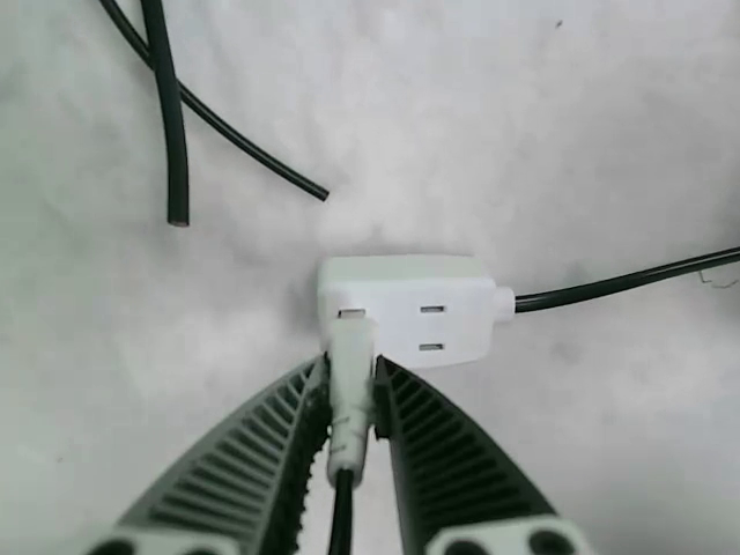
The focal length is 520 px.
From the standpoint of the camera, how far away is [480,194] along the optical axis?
0.501 feet

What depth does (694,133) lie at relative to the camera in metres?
0.145

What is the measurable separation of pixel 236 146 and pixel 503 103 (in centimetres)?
7.5

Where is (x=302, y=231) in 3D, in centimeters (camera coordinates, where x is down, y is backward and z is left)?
(-1.5, -15.8, 2.1)

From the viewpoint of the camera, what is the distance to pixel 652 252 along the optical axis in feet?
0.517

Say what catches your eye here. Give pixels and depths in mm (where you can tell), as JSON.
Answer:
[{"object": "plug", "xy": [348, 343], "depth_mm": 129}, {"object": "black cord", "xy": [624, 280]}]

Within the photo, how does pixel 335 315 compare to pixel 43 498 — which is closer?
pixel 335 315

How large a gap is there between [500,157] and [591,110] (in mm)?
27

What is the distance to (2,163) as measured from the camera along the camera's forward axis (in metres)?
0.153

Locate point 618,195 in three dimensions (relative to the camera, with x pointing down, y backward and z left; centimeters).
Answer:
(-2.5, -15.2, -7.2)

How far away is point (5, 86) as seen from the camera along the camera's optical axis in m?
0.145

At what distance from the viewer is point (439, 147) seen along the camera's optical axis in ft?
0.486

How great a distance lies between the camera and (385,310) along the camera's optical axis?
0.148 metres

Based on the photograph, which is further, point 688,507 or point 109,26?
point 688,507

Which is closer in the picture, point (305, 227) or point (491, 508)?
point (491, 508)

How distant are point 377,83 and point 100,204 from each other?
0.089 m

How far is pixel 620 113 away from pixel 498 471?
10.7 centimetres

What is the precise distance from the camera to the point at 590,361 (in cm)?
17.1
